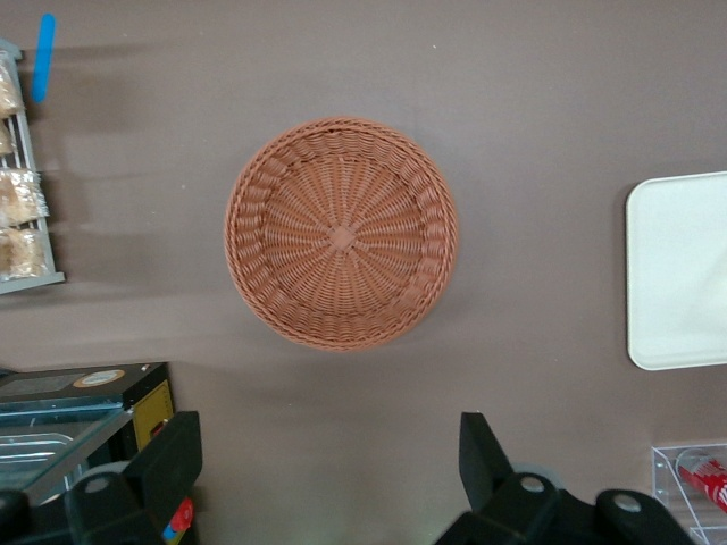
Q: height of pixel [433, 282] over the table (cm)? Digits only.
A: 4.6
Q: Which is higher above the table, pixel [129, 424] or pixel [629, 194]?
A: pixel [129, 424]
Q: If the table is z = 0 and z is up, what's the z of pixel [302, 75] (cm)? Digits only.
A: 0.0
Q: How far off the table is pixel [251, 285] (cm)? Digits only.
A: 4.7
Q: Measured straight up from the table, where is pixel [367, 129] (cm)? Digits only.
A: 5.0
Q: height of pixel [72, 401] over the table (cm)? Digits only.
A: 11.9
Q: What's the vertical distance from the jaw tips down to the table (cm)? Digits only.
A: 45.5
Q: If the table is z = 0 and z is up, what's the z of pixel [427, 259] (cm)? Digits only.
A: 2.5
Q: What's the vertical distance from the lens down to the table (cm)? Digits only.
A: 60.8
